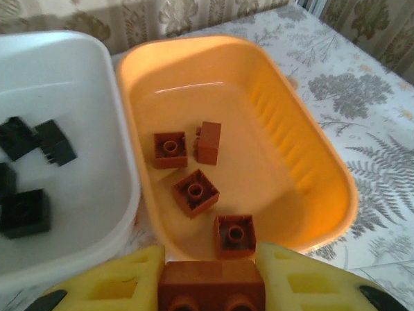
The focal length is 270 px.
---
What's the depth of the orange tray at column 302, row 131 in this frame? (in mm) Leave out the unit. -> 259
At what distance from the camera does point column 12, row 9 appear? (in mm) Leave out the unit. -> 285
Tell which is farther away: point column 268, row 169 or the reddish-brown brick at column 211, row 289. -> point column 268, row 169
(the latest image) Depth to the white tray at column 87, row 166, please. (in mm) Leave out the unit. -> 269
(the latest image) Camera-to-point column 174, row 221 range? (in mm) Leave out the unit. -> 243
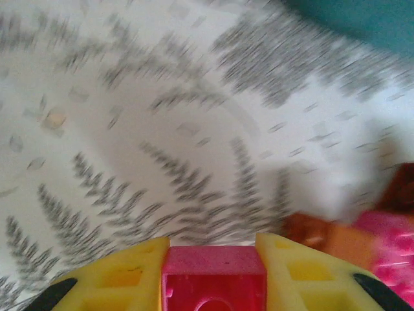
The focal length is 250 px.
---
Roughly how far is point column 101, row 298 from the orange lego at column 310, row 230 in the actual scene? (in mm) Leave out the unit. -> 76
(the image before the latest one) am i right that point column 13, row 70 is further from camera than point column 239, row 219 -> Yes
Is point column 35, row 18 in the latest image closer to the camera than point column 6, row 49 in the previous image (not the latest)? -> Yes
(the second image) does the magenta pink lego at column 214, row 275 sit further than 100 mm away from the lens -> No
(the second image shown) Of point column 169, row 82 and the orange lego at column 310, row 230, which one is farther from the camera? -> point column 169, row 82
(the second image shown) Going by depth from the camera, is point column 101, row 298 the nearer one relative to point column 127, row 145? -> Yes
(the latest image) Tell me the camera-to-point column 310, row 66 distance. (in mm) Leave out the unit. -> 130
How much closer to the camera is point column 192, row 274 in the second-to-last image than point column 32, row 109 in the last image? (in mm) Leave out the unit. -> 33
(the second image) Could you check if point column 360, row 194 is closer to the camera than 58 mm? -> No
